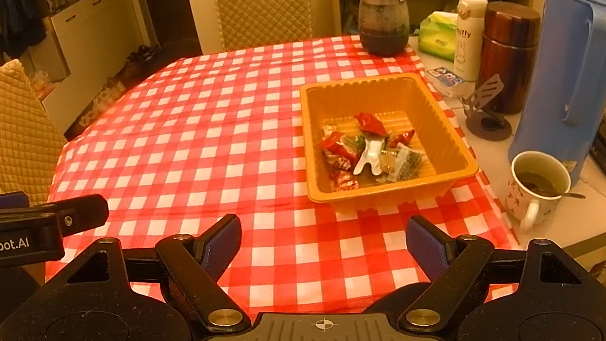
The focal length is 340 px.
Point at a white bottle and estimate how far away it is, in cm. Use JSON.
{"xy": [471, 9], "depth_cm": 59.2}
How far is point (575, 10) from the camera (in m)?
0.283
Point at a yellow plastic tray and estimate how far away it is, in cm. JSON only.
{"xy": [400, 99], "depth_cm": 60.2}
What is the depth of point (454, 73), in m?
0.704
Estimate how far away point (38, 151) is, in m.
0.903
